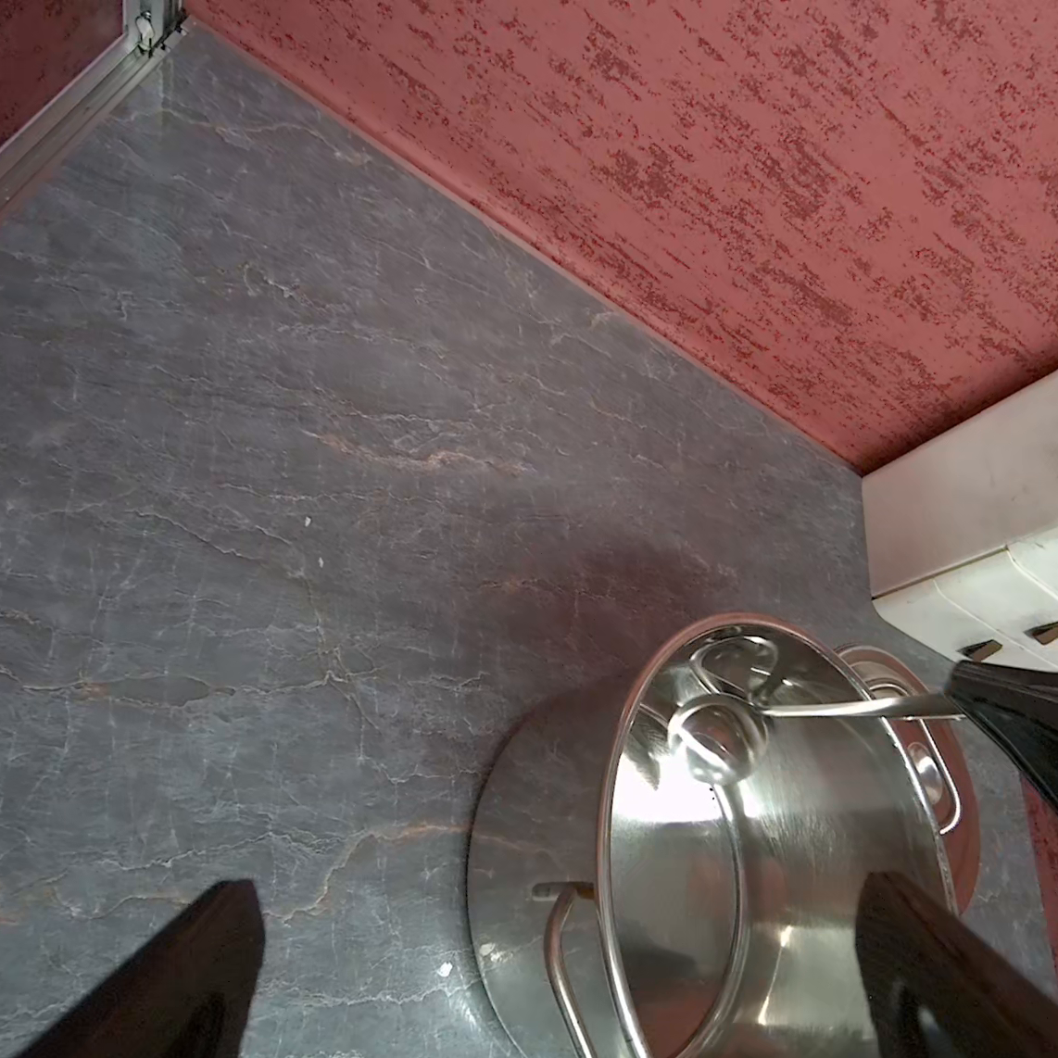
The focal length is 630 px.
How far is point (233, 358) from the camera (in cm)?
44.3
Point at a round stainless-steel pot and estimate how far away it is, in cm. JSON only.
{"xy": [661, 893], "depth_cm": 46.6}
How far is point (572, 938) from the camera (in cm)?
27.6
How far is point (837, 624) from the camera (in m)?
0.693
